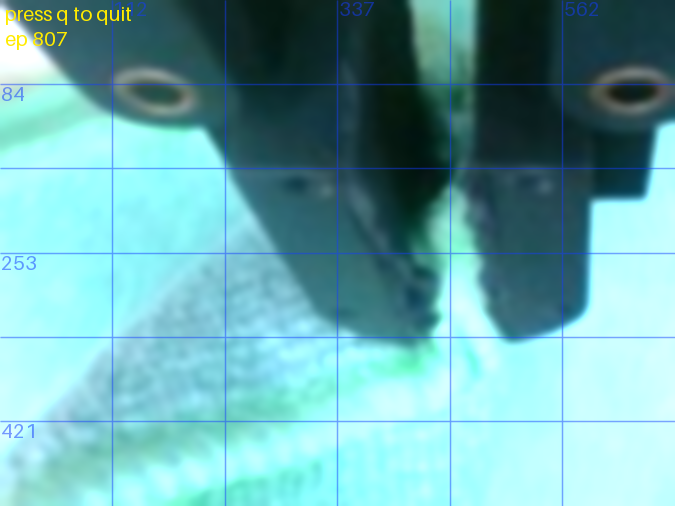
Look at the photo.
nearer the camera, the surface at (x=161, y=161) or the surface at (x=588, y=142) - The surface at (x=588, y=142).
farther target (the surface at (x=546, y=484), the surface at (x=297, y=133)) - The surface at (x=546, y=484).
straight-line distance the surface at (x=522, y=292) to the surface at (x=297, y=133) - 1 inch.
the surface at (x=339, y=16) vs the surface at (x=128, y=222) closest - The surface at (x=339, y=16).
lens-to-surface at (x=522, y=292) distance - 4 inches.
